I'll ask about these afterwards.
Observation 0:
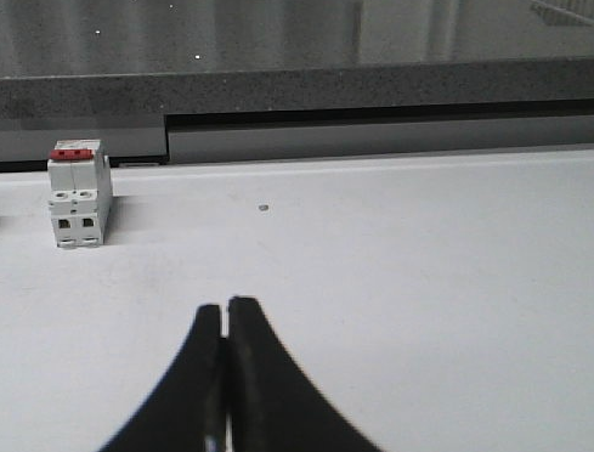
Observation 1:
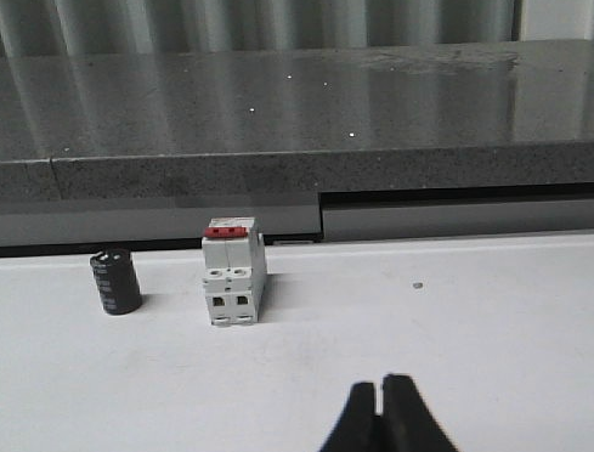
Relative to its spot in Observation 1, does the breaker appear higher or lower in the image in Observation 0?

higher

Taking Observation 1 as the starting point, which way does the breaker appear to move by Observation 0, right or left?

left

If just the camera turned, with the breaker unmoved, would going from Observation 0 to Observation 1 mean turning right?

no

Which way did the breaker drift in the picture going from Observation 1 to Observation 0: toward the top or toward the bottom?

toward the top

